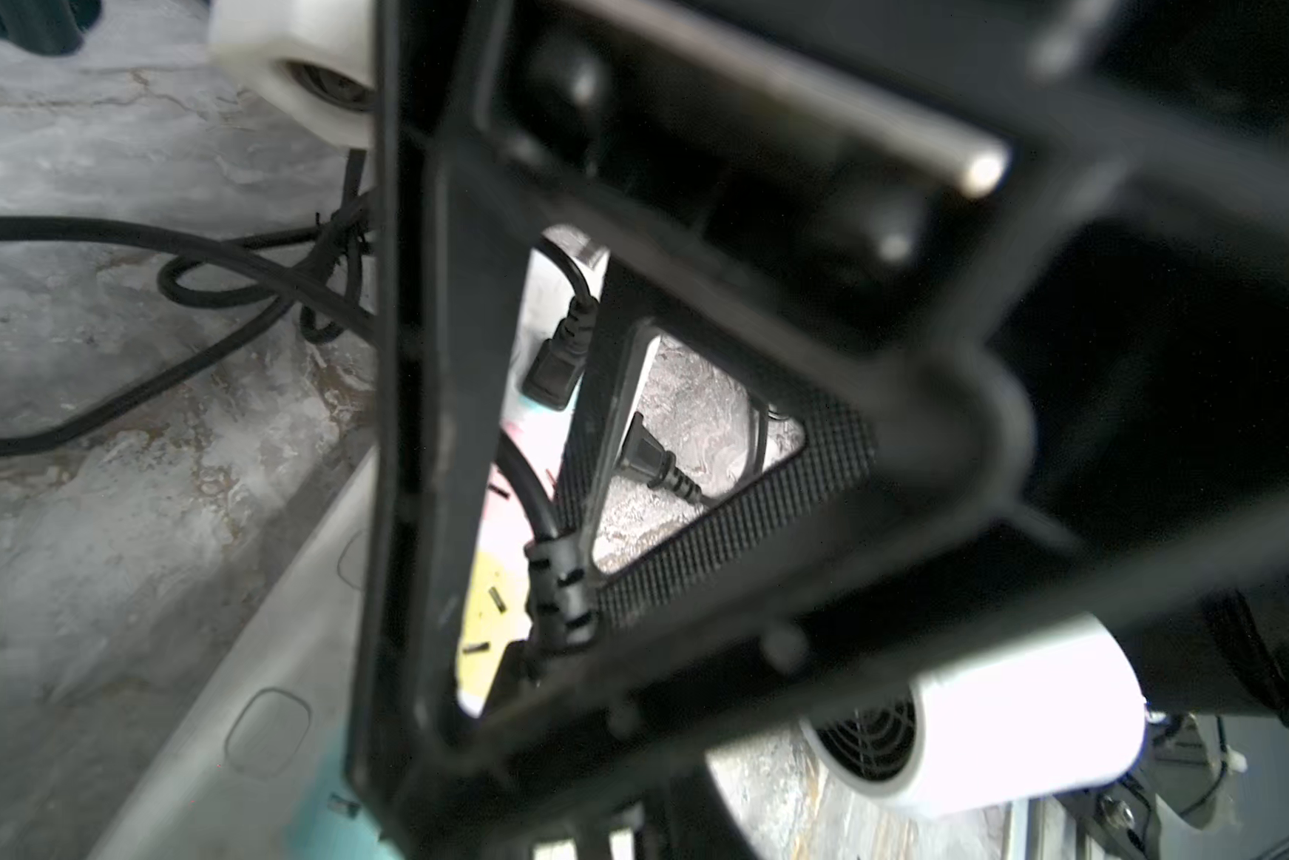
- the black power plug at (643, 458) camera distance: 0.205 meters
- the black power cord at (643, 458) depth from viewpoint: 0.205 meters
